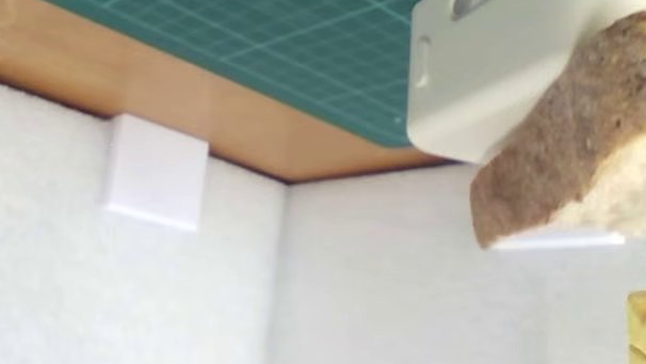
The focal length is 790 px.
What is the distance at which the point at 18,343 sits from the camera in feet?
1.490

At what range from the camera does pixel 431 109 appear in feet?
1.031

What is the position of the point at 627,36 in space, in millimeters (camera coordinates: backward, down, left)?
(-218, -38, -78)

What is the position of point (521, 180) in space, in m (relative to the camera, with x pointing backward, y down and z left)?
(-0.279, -0.001, -0.065)

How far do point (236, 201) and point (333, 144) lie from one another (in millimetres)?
95

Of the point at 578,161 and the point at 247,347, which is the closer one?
the point at 578,161

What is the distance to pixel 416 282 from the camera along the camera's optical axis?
54.2 centimetres

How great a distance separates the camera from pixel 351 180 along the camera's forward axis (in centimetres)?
59.7

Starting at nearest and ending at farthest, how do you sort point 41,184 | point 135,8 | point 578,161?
point 578,161 → point 135,8 → point 41,184

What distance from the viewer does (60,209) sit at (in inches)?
18.97

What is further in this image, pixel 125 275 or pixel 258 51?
pixel 125 275

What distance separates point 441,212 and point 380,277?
6.1cm

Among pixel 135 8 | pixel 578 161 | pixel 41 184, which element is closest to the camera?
pixel 578 161

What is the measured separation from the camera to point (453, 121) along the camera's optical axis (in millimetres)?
305

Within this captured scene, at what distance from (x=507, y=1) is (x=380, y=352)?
1.036 ft

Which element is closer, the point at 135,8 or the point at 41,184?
the point at 135,8

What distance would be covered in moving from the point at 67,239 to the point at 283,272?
0.181m

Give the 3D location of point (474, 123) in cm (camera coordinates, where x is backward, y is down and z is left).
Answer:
(-30.1, -2.2, -5.5)

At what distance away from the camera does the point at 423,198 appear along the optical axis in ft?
1.825

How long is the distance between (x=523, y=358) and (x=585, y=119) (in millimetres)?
285

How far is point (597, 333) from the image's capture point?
46.5cm

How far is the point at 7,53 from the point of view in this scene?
429 millimetres

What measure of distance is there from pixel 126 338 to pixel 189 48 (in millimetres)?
208
